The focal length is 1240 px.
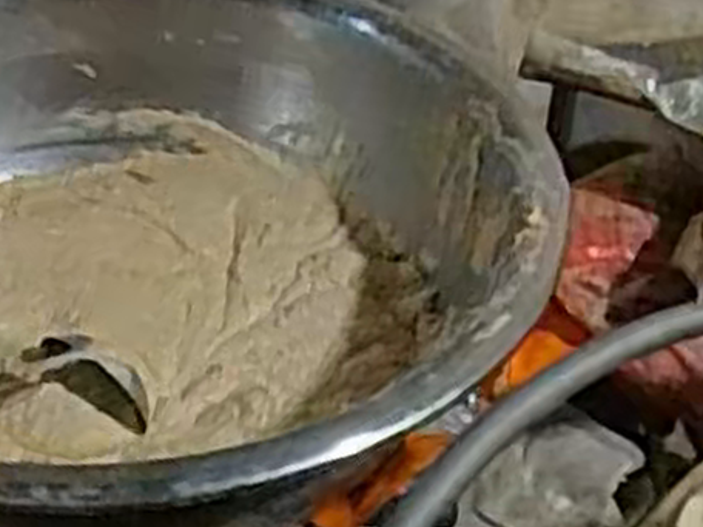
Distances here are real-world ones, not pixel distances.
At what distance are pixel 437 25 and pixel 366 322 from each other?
26.0 cm

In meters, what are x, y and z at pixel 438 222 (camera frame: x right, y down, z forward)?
(0.063, -0.031, 0.938)

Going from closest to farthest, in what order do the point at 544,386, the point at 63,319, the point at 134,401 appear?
1. the point at 544,386
2. the point at 134,401
3. the point at 63,319

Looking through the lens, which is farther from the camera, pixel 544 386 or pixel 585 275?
pixel 585 275

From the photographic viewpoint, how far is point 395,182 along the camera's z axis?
3.299 feet

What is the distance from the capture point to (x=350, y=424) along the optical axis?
0.644m

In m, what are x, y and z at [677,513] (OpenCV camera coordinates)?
(0.141, 0.109, 0.574)

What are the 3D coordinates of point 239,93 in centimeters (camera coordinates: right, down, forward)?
(-9.7, -14.8, 107.1)

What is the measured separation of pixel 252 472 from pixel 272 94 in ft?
1.693

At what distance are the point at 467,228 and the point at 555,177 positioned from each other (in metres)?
0.102

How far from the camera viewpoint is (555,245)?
0.761 m

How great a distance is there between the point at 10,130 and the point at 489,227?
1.439 ft

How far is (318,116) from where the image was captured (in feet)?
3.446

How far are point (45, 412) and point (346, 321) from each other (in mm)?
229

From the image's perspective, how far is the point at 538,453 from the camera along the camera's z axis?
2.865ft

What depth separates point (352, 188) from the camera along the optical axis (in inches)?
40.84

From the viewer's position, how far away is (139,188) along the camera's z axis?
1021 millimetres

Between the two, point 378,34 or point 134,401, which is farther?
point 378,34

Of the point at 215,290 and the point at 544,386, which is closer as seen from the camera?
the point at 544,386

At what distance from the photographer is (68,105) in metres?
1.070

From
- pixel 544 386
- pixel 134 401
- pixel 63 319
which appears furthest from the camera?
pixel 63 319

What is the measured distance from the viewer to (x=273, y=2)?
1.035 metres

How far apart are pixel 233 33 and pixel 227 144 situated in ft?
0.325
